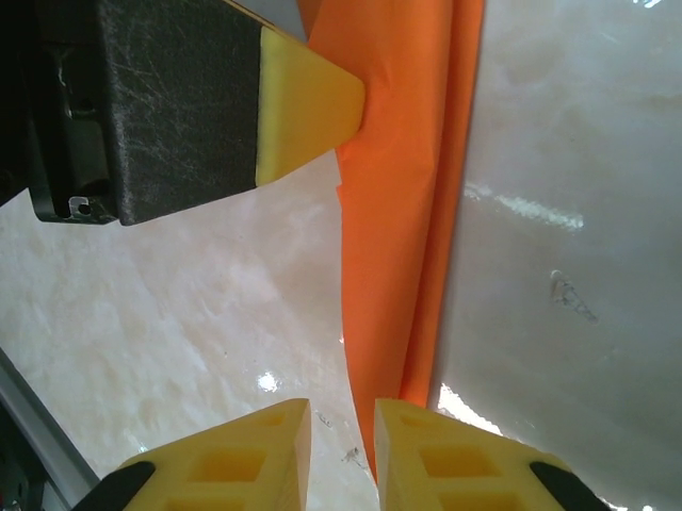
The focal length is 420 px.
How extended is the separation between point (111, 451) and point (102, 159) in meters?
0.199

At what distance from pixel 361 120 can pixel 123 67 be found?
6.6 centimetres

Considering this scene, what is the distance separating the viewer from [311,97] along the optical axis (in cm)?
10.1

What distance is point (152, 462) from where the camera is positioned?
2.53 inches

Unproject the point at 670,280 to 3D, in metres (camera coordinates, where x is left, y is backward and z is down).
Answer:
(-0.068, -0.085, 0.004)

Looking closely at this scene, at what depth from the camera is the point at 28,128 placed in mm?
79

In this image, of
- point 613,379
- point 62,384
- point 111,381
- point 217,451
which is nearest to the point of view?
point 217,451

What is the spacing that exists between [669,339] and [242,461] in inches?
3.48

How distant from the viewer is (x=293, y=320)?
5.69 inches

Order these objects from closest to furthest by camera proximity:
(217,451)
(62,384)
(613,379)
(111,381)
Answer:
(217,451) → (613,379) → (111,381) → (62,384)

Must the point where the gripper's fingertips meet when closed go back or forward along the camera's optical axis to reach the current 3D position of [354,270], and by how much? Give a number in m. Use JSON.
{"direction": "forward", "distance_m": 0.031}

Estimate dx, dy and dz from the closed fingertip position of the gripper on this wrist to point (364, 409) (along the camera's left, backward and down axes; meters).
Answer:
(-0.006, -0.032, 0.009)

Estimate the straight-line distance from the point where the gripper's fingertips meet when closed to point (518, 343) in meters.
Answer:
0.046

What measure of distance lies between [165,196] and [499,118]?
0.080 meters

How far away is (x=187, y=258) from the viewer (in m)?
0.176

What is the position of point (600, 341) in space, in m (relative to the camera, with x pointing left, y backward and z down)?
(-0.058, -0.093, 0.018)

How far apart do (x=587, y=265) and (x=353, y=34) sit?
89mm

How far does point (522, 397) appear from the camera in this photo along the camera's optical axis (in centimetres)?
10.3

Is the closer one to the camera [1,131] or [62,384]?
[1,131]

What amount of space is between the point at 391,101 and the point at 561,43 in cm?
4.2

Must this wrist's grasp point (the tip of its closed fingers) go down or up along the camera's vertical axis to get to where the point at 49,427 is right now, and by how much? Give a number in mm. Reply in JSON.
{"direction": "down", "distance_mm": 74}

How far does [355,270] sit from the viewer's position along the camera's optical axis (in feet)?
0.408

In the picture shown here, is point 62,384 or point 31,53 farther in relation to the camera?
point 62,384

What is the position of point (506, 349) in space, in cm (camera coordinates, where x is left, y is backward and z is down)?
(-4.1, -10.5, 2.2)

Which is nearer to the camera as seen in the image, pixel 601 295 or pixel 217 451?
pixel 217 451

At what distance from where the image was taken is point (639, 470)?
3.55 inches

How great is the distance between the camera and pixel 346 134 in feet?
0.382
